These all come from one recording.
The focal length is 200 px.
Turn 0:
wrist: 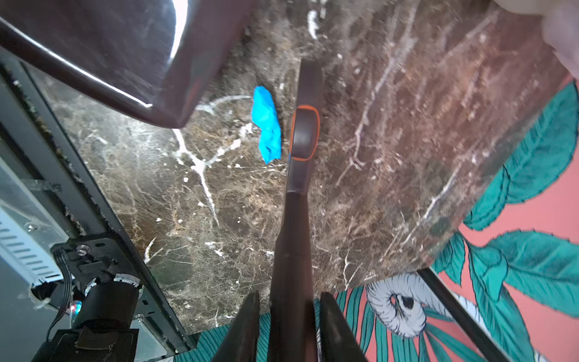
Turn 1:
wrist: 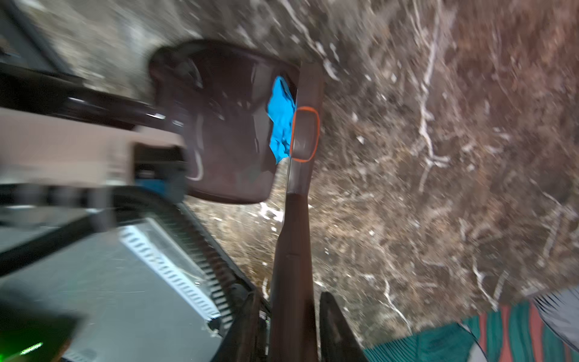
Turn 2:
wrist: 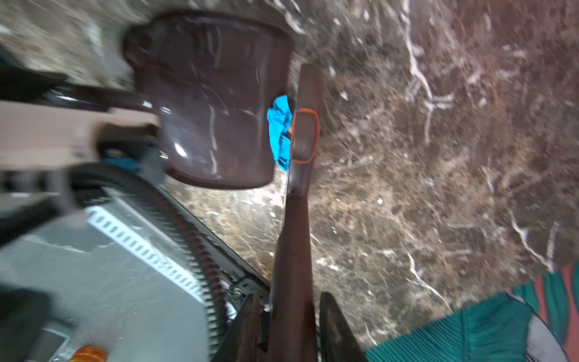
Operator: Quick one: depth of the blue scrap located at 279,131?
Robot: 23.9cm
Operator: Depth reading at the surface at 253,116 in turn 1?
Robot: 24.2cm
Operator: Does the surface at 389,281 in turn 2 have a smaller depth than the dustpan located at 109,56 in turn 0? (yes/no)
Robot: no
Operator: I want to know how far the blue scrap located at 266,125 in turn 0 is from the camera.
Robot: 24.0cm
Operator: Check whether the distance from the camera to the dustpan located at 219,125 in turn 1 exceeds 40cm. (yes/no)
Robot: no
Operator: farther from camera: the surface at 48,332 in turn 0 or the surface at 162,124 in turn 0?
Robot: the surface at 48,332 in turn 0
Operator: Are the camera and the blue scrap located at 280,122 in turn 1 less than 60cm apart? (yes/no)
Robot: yes
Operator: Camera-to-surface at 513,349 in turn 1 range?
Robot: 42.5cm
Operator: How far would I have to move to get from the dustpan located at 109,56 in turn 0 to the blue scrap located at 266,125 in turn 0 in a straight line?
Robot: 14.7cm
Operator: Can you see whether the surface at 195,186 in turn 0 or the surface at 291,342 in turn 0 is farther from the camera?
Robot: the surface at 195,186 in turn 0
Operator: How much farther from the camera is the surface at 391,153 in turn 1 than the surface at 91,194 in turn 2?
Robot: 17.0cm
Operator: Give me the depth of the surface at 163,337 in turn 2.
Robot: 42.9cm
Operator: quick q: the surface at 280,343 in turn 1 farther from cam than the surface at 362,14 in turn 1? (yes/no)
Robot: no
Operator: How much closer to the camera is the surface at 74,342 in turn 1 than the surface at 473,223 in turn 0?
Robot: 9.8cm
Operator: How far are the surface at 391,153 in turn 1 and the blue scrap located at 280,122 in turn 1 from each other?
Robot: 15.0cm
